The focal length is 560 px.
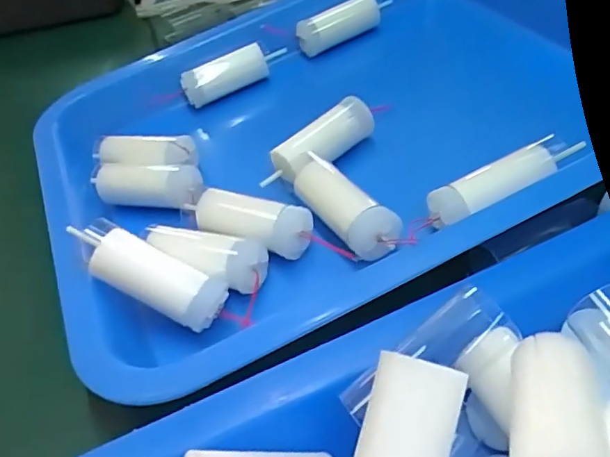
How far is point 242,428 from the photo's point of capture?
15.3 centimetres

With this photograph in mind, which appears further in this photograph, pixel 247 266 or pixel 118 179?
pixel 118 179

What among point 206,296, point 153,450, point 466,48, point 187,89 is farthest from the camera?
point 466,48

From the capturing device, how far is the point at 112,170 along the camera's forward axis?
10.80 inches

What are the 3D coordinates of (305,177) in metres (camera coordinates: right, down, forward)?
(0.000, -0.022, 0.236)

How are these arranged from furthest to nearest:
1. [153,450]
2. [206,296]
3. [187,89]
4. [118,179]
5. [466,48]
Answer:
1. [466,48]
2. [187,89]
3. [118,179]
4. [206,296]
5. [153,450]

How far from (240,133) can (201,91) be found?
0.039 metres

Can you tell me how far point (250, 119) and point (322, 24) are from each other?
0.071m

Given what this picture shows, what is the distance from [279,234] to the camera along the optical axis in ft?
0.719

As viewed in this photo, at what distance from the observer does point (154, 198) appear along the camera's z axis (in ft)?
0.858

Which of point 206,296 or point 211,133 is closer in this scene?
point 206,296

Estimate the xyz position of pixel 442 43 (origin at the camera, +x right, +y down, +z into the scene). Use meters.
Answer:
(0.092, -0.124, 0.371)

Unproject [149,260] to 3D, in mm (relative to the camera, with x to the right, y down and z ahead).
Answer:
(-57, 12, 205)

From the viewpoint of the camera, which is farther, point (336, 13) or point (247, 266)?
point (336, 13)

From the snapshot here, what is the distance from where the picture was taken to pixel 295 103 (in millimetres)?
348

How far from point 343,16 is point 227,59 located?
0.077 m

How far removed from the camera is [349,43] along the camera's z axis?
342 millimetres

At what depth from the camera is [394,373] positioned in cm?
12.7

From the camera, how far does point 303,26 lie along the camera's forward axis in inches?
13.01

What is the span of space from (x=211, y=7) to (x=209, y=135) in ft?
0.428

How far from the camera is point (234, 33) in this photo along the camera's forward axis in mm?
330

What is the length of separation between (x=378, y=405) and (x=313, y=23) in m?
0.260

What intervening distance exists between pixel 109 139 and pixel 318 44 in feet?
0.445
